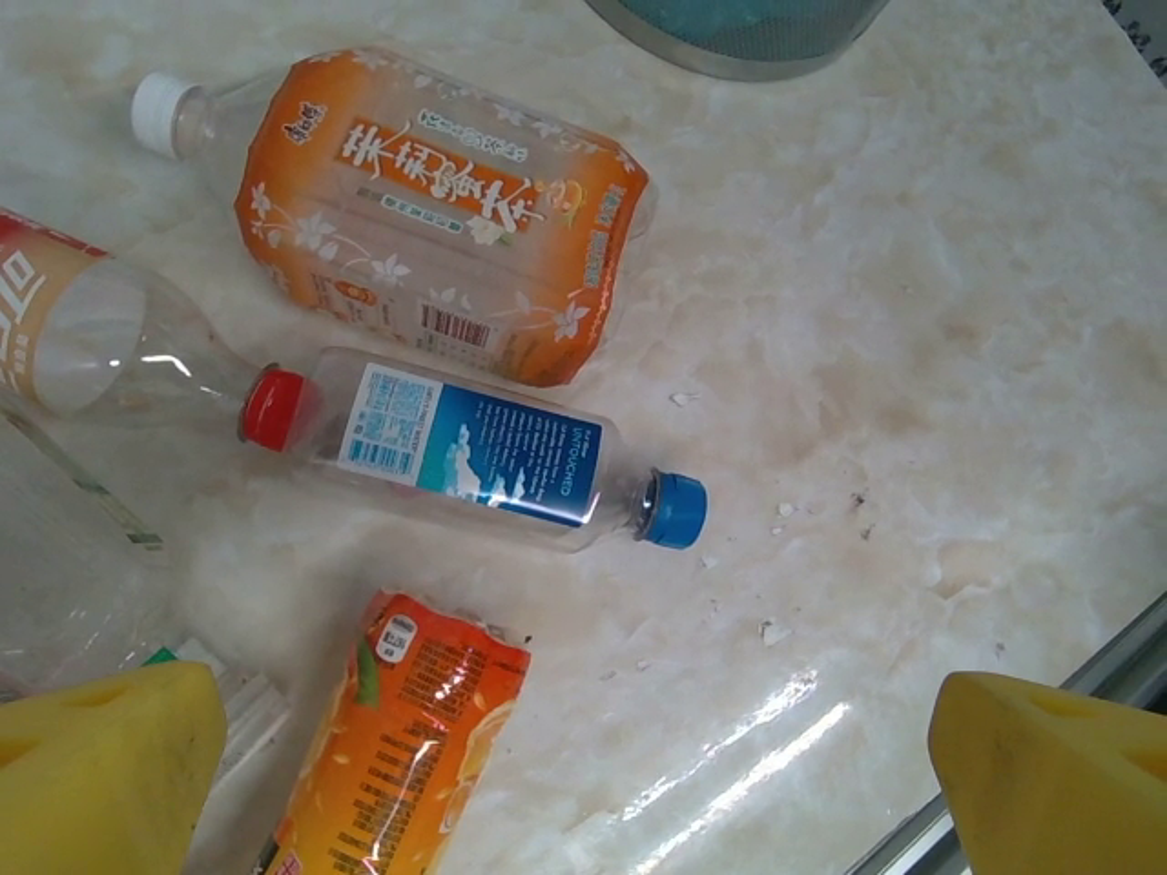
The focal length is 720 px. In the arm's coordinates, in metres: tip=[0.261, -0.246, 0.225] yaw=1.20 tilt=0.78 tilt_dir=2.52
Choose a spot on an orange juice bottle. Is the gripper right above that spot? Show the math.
Orange juice bottle: at (392, 748)
Going straight down, the gripper lands at: (462, 679)
Gap right in the image ≈ -0.021 m
Gap up in the image ≈ -0.021 m
Image right, in the arm's axes = (cos(yaw), sin(yaw)) = (cos(1.20), sin(1.20)) = (0.362, 0.932)
Image up, in the arm's axes = (-sin(yaw), cos(yaw)) = (-0.932, 0.362)
Move = gap right · image right + gap up · image up = -0.021 · (0.362, 0.932) + (-0.021) · (-0.932, 0.362) = (0.012, -0.027) m
Target = tip + move = (0.261, -0.246) + (0.012, -0.027) = (0.273, -0.273) m
Length of the move = √(0.012² + (-0.027)²) = 0.030 m
Lined up (within 0.02 m)? 0.030 ≥ 0.02, so no
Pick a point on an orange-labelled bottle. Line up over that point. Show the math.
Orange-labelled bottle: at (438, 219)
Going straight down, the gripper lands at: (462, 679)
Gap right in the image ≈ -0.019 m
Gap up in the image ≈ 0.157 m
Image right, in the arm's axes = (cos(yaw), sin(yaw)) = (cos(1.20), sin(1.20)) = (0.362, 0.932)
Image up, in the arm's axes = (-sin(yaw), cos(yaw)) = (-0.932, 0.362)
Move = gap right · image right + gap up · image up = -0.019 · (0.362, 0.932) + 0.157 · (-0.932, 0.362) = (-0.153, 0.039) m
Target = tip + move = (0.261, -0.246) + (-0.153, 0.039) = (0.108, -0.207) m
Length of the move = √((-0.153)² + 0.039²) = 0.158 m
Lined up before moving (within 0.02 m)? 0.158 ≥ 0.02, so no
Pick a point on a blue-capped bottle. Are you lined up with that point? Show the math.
Blue-capped bottle: at (484, 456)
Going straight down, the gripper lands at: (462, 679)
Gap right in the image ≈ 0.004 m
Gap up in the image ≈ 0.076 m
Image right, in the arm's axes = (cos(yaw), sin(yaw)) = (cos(1.20), sin(1.20)) = (0.362, 0.932)
Image up, in the arm's axes = (-sin(yaw), cos(yaw)) = (-0.932, 0.362)
Move = gap right · image right + gap up · image up = 0.004 · (0.362, 0.932) + 0.076 · (-0.932, 0.362) = (-0.069, 0.031) m
Target = tip + move = (0.261, -0.246) + (-0.069, 0.031) = (0.192, -0.215) m
Length of the move = √((-0.069)² + 0.031²) = 0.076 m
Lined up (within 0.02 m)? 0.076 ≥ 0.02, so no
